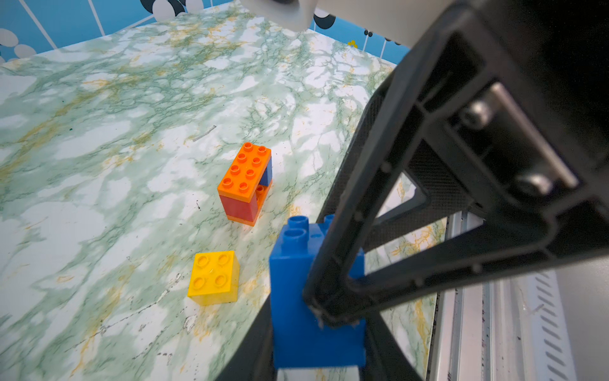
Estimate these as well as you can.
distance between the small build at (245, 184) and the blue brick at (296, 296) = 155mm
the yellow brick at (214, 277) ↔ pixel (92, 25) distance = 601mm
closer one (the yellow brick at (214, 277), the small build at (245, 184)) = the yellow brick
